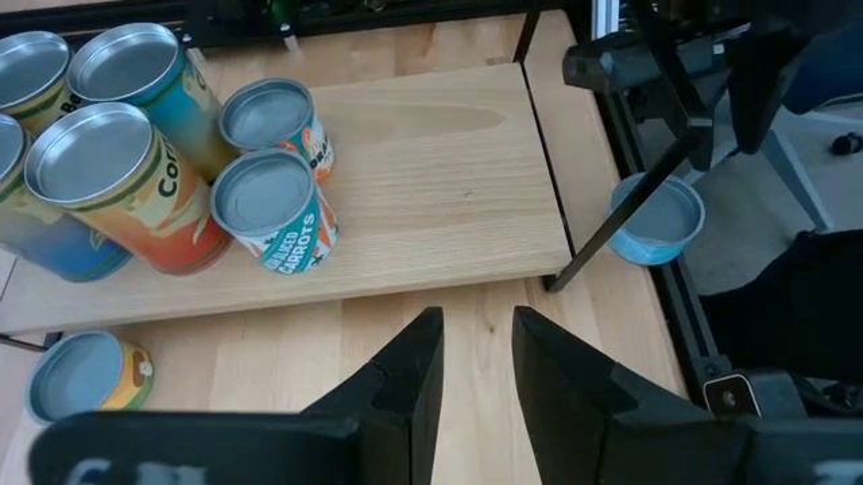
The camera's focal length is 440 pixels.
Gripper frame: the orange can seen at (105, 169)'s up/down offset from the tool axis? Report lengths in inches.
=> up by 0.6 inches
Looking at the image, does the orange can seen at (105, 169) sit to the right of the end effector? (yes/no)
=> no
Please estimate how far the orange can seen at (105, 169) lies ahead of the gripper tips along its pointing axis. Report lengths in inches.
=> 5.3 inches
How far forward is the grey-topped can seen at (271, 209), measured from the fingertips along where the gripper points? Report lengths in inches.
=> 6.4 inches
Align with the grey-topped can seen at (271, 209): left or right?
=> left
